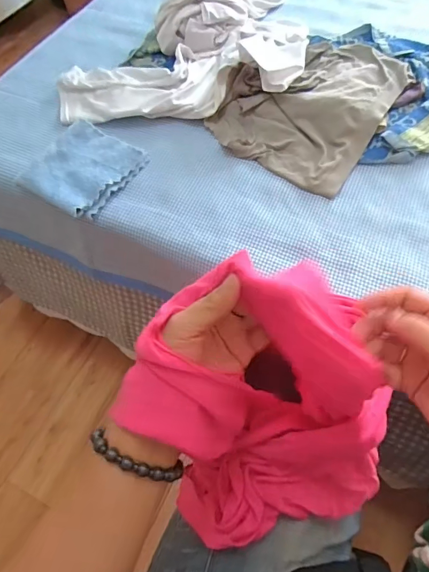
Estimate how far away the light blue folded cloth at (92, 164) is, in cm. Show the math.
Edge pixels: (116, 137), (51, 204)
Real size ≈ 13.8 cm
Apparent size = sqrt((116 - 51)^2 + (204 - 137)^2) = 93 px
Focal length ≈ 410 px
Depth = focal length * real size / apparent size = 410 * 13.8 / 93 = 60.8 cm
